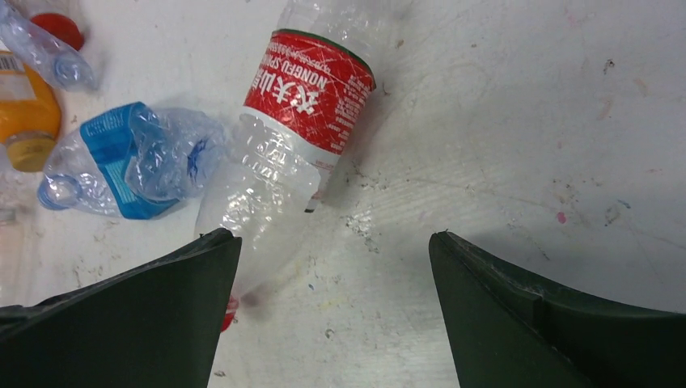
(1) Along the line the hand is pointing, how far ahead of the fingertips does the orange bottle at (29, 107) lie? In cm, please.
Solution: It's 20.5 cm.
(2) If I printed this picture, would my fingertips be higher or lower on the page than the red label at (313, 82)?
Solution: The fingertips are lower in the picture.
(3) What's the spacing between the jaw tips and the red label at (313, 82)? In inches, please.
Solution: The fingertips are 3.1 in from the red label at (313, 82).
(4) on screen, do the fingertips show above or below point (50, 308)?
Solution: In the frame, the fingertips are above point (50, 308).
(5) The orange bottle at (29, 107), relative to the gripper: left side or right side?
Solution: Going by the photo, left.
